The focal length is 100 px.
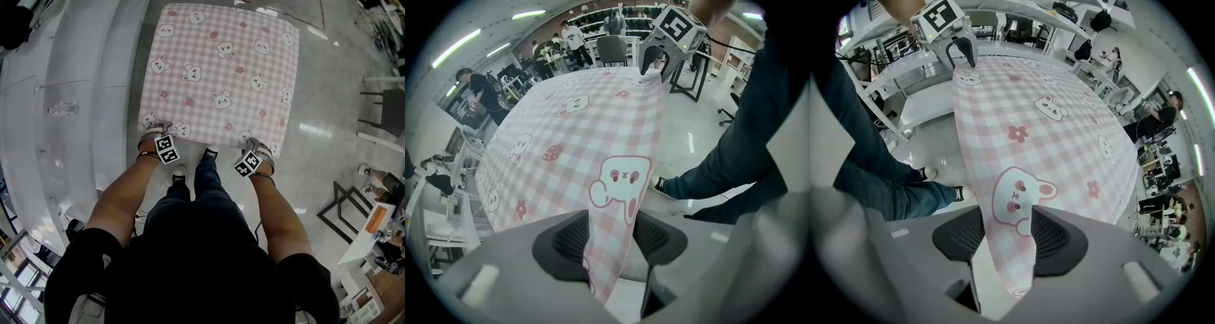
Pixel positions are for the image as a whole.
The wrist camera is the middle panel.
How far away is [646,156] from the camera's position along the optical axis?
0.128m

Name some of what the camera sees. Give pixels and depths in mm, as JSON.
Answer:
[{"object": "cloth", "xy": [576, 127], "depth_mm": 175}]

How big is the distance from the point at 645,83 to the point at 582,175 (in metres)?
0.287

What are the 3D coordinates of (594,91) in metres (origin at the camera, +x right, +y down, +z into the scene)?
(-0.038, -0.196, 0.225)

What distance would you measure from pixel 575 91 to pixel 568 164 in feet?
0.829

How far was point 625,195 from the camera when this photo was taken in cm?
11.2

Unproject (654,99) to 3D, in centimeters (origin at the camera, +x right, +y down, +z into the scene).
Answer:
(10.1, -14.0, 17.7)

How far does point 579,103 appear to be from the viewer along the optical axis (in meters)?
0.208

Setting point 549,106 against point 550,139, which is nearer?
point 550,139

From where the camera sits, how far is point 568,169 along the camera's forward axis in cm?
14.1

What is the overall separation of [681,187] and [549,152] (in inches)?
25.62

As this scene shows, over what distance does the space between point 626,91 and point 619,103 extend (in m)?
0.059

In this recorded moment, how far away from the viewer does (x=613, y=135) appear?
0.152 meters

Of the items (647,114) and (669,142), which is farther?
(669,142)

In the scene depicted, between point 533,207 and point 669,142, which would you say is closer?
point 533,207

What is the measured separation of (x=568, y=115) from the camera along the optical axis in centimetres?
19.7

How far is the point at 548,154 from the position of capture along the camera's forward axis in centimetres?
16.1

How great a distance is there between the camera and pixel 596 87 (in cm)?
23.3
